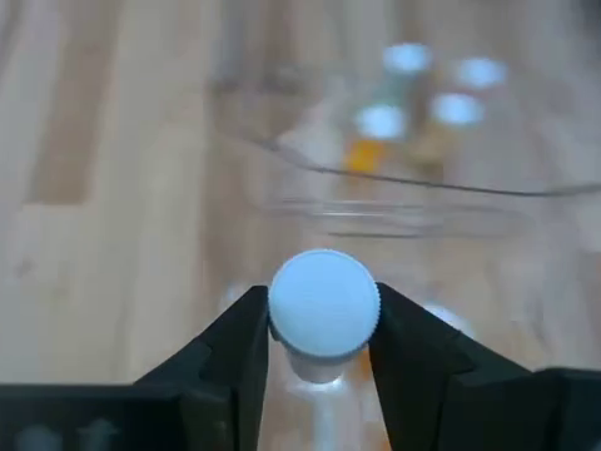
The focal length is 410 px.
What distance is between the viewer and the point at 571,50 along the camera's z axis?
1.410 feet

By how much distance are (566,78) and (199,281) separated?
15.71 inches

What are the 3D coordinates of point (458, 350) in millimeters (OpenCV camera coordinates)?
(26, 20, 68)

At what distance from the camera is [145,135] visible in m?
0.323

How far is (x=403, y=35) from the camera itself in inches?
15.88

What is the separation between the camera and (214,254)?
0.299 m

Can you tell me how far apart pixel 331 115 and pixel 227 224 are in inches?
5.33

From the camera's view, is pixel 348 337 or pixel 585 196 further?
pixel 585 196

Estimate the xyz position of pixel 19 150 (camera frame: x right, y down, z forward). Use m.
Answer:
(-0.222, -0.059, 0.301)

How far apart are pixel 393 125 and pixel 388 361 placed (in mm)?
309

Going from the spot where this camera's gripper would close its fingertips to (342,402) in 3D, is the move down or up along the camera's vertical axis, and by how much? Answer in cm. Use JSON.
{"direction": "down", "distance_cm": 10.1}

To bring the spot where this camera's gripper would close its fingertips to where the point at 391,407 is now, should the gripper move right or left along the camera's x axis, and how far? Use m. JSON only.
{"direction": "right", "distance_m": 0.018}

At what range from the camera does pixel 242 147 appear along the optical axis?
334 mm

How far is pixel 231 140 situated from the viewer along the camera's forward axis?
0.334 metres

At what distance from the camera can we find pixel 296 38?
383 mm

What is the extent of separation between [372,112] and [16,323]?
0.325m

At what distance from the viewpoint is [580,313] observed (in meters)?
0.330

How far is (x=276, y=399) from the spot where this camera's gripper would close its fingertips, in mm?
190

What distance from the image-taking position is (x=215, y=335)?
0.074 m

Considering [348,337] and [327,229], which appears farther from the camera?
[327,229]

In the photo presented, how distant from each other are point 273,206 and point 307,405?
0.480 feet

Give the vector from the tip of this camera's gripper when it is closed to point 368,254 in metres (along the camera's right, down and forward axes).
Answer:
(0.051, 0.004, 0.209)

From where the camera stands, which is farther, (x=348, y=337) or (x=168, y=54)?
(x=168, y=54)

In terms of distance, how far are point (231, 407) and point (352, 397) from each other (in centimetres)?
23.3

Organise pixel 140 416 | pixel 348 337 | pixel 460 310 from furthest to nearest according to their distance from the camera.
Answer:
1. pixel 460 310
2. pixel 348 337
3. pixel 140 416

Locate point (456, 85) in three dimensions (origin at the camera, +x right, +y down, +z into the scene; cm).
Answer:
(14.4, -13.0, 39.1)

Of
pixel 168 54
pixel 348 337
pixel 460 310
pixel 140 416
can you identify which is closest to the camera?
pixel 140 416
